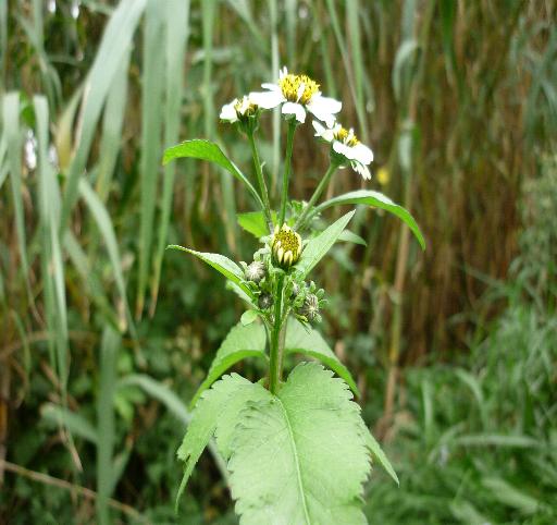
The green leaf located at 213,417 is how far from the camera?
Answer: 27.3 centimetres
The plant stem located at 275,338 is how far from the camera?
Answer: 26.7 centimetres
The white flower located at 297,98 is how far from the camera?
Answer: 28.7 centimetres
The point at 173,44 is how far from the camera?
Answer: 35.0 centimetres
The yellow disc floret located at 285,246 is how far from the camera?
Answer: 26.0 centimetres
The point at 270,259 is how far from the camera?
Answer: 26.4 centimetres
